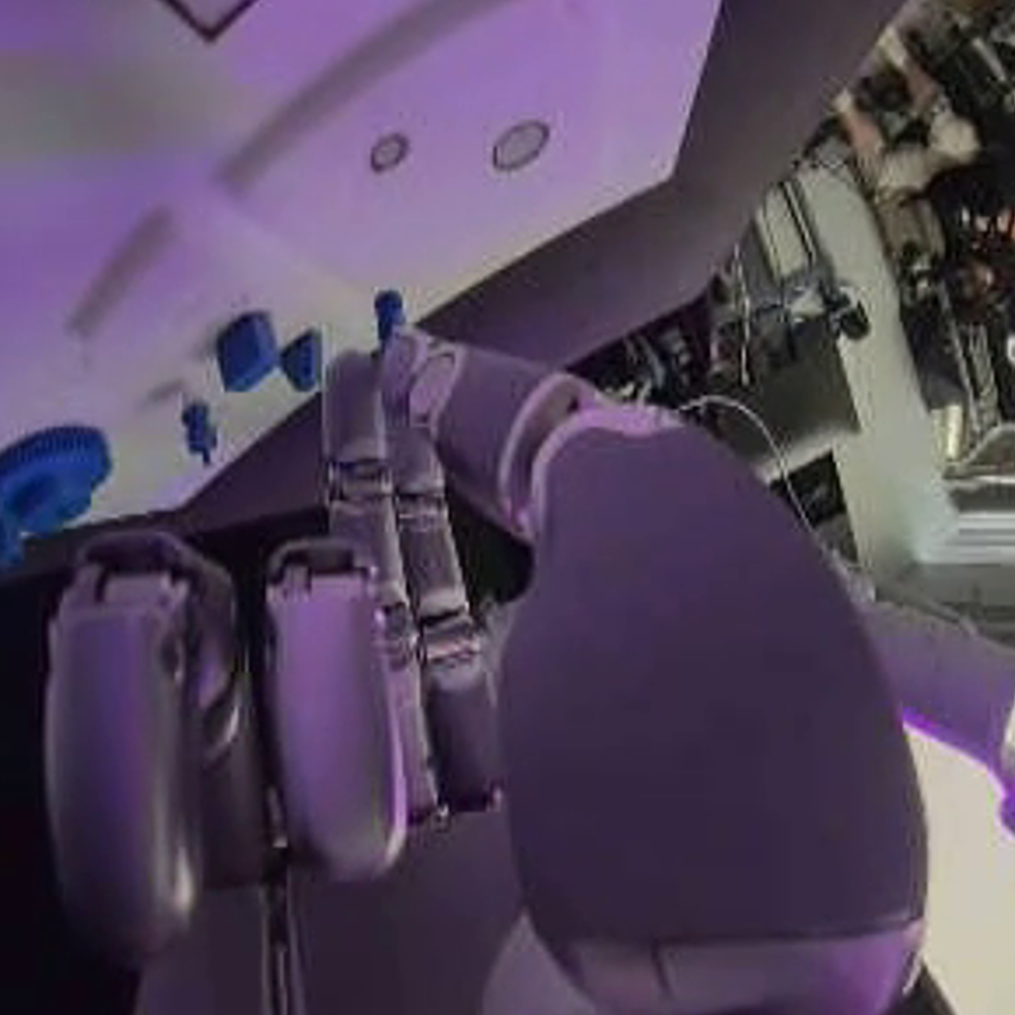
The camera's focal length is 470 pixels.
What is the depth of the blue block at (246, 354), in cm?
15.4
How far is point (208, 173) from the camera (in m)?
0.10
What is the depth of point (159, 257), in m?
0.11
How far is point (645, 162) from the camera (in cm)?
20.6
